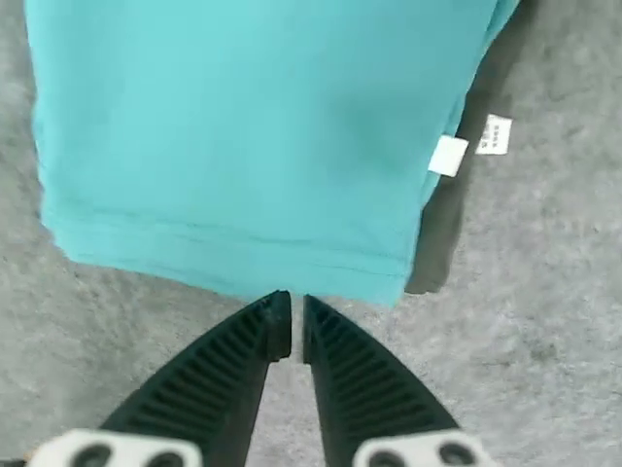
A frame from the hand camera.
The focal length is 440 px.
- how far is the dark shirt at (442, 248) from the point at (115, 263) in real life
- 0.130 m
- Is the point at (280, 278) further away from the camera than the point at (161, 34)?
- yes
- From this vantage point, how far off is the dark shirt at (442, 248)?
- 0.177 m
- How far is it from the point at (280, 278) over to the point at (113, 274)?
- 0.098 m
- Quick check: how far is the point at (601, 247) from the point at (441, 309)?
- 0.081 m
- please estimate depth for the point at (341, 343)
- 0.111 m
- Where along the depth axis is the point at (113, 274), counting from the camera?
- 0.213 m
